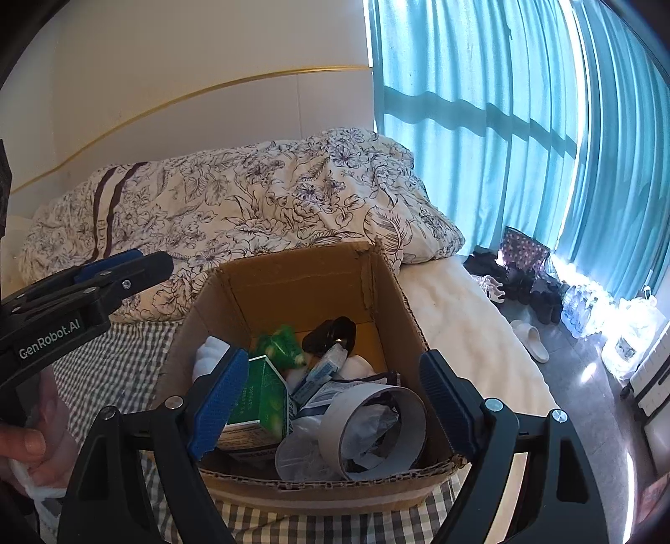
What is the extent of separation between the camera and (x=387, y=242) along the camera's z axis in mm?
432

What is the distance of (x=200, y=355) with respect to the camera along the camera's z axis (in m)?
0.224

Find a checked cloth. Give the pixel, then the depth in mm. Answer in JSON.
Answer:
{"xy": [117, 356], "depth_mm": 383}

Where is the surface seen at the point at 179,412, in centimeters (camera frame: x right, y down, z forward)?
(-5.1, 4.3, 6.6)

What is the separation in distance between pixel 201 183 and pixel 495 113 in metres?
1.454

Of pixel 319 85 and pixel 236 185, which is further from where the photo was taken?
pixel 319 85

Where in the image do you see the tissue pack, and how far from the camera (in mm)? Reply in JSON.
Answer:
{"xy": [323, 370], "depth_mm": 267}

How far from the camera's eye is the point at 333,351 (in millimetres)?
289

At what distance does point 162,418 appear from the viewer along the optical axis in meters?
0.061

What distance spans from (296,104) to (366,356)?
1.083 metres

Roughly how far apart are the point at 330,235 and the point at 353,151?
306 millimetres

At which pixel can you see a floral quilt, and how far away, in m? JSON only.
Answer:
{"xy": [251, 197], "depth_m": 0.608}

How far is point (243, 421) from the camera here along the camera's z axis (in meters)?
0.196

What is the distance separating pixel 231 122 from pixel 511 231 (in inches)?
69.94

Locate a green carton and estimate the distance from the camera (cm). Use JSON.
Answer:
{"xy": [262, 402], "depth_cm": 21.6}

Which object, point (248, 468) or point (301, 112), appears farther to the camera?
point (301, 112)

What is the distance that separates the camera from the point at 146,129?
88.3cm

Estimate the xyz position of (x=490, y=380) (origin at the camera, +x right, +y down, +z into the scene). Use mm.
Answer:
(220, 140, 300)

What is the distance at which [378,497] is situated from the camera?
0.390ft

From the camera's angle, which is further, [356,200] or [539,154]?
[539,154]

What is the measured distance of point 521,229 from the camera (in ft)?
4.778
